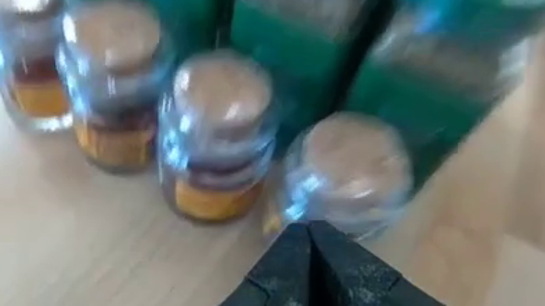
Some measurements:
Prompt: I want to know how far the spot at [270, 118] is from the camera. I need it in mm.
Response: Depth: 140 millimetres.

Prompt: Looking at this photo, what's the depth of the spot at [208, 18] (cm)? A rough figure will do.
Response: The spot at [208, 18] sits about 15 centimetres away.

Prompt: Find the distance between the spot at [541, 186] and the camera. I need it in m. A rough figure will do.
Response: The depth is 0.27 metres.

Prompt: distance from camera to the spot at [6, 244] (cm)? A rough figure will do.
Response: Roughly 16 centimetres from the viewpoint.

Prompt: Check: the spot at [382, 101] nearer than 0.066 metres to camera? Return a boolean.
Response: False

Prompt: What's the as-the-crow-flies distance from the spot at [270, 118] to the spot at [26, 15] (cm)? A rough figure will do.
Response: ~9 centimetres

